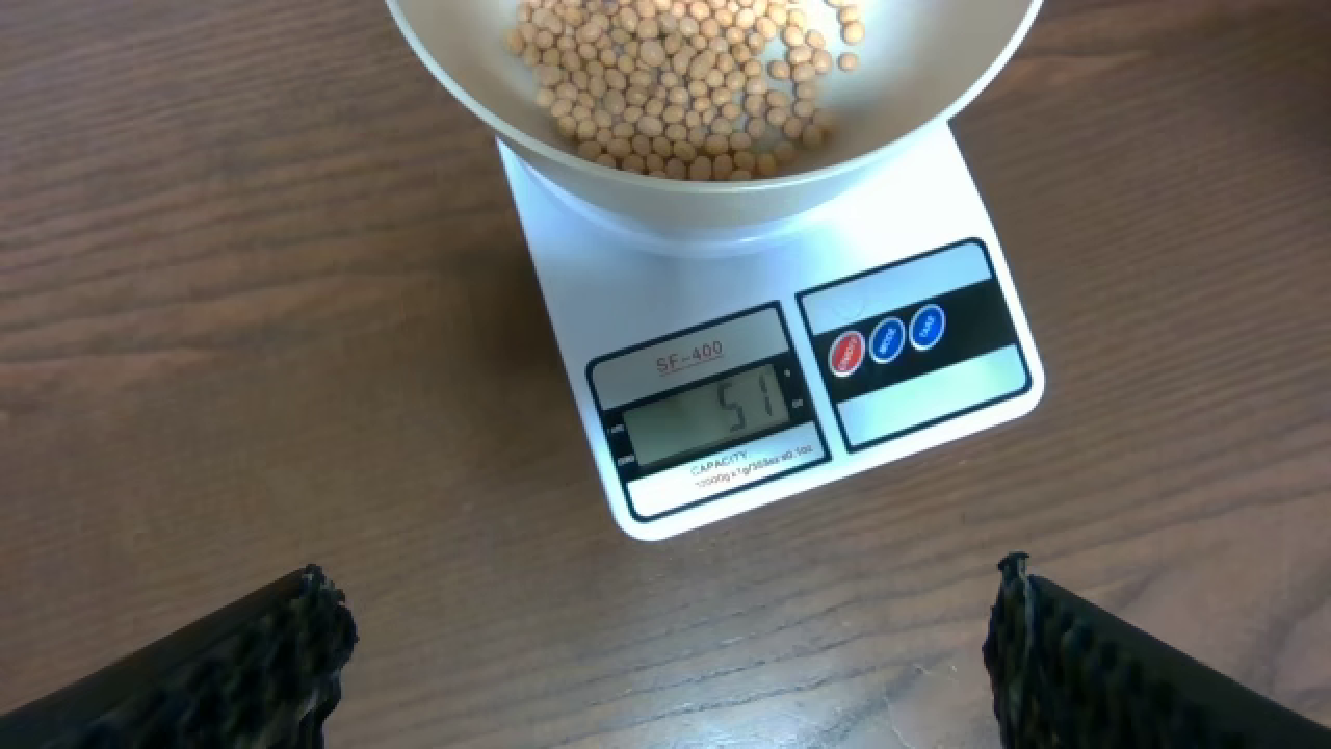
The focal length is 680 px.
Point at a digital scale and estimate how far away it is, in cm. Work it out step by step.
Location: (797, 354)
Endpoints: (561, 348), (986, 216)
Size in the image = √((986 − 561)² + (348 − 216)²) = 445 px
Real size ≈ 15.0 cm
Depth = focal length × real size / size in the image = 680 × 15.0 / 445 = 22.9 cm
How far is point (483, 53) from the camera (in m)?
0.20
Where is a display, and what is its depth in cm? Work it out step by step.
Location: (733, 406)
Endpoints: (632, 441), (780, 391)
Size in the image = √((780 − 632)² + (441 − 391)²) = 156 px
Real size ≈ 5.1 cm
Depth = focal length × real size / size in the image = 680 × 5.1 / 156 = 22.2 cm
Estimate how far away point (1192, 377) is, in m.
0.24
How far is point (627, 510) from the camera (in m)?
0.22
